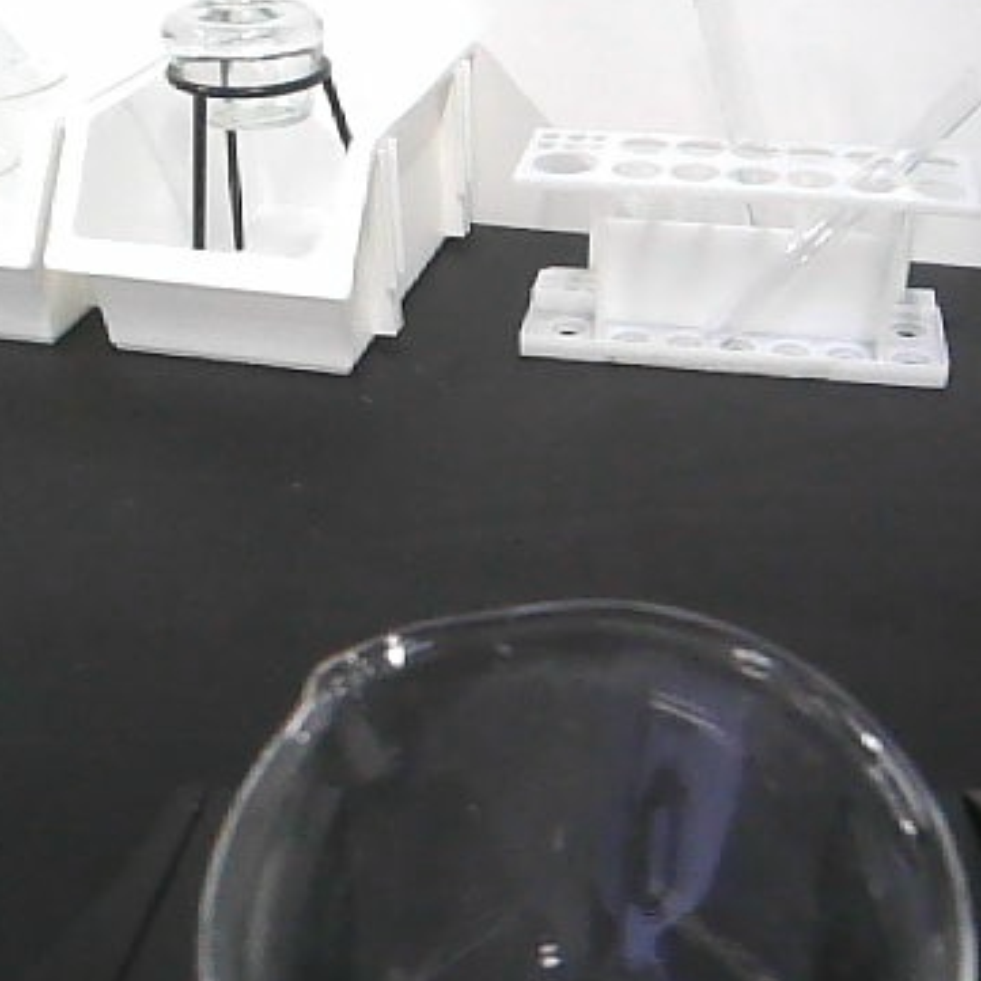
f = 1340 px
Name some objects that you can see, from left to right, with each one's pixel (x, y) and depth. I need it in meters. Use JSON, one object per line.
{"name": "black metal tripod stand", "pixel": [202, 96], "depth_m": 0.638}
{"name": "white plastic bin", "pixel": [335, 240], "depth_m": 0.617}
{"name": "white test tube rack", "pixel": [656, 292], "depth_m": 0.684}

